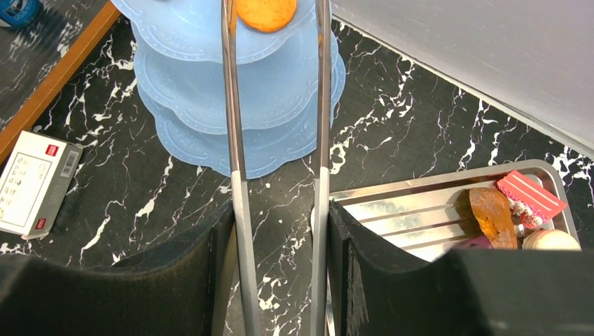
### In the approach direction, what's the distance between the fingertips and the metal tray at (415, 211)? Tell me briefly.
Approx. 5.2 in.

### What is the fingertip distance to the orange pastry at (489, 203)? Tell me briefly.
13.1 in in a straight line.

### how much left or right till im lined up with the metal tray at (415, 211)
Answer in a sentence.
It's 6.5 in to the right.

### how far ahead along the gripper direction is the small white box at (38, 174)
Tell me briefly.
5.5 in along the approach axis.

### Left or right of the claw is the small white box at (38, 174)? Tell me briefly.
Left.

